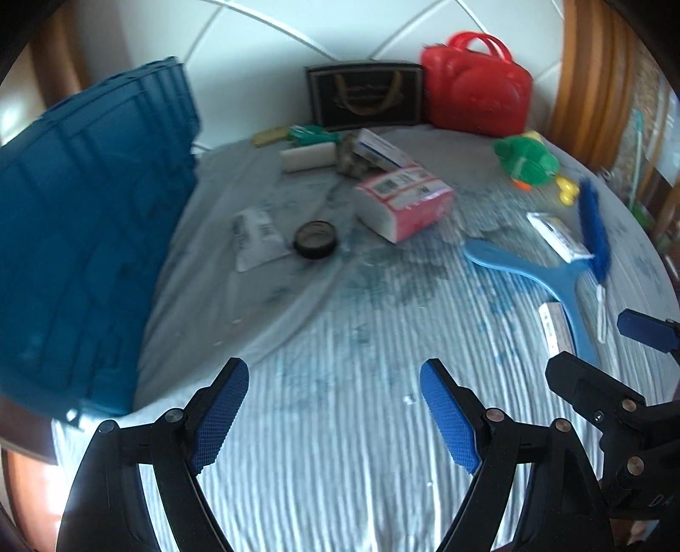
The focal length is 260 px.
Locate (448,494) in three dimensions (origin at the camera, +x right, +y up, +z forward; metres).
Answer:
(0.100, -0.181, 0.163)

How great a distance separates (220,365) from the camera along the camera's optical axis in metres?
0.257

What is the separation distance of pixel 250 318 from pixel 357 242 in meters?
0.166

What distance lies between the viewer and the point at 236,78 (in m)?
0.490

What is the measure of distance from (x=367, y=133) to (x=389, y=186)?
0.152 metres

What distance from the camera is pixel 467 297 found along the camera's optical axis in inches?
10.82

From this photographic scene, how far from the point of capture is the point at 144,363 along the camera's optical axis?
263 mm

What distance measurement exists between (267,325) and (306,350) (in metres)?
0.055

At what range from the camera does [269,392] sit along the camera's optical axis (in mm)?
238

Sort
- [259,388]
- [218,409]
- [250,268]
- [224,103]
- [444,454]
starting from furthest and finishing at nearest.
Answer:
[224,103]
[250,268]
[259,388]
[444,454]
[218,409]

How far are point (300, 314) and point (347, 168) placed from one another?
273 millimetres

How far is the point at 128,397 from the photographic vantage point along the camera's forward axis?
0.224 metres

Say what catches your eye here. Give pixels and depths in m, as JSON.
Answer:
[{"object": "small box", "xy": [378, 151], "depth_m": 0.368}, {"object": "dark gift bag", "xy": [365, 96], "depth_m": 0.487}, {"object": "white packet", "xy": [257, 237], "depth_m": 0.338}, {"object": "black round tin", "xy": [315, 239], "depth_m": 0.328}, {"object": "striped cloth", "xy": [340, 467], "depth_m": 0.192}, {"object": "red case", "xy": [475, 88], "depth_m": 0.406}]

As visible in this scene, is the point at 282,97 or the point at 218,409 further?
the point at 282,97

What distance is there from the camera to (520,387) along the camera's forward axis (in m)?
0.206

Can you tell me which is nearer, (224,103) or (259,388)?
(259,388)

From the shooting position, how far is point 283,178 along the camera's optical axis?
1.488ft

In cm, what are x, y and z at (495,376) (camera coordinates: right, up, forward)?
(16.2, -8.8, 21.9)
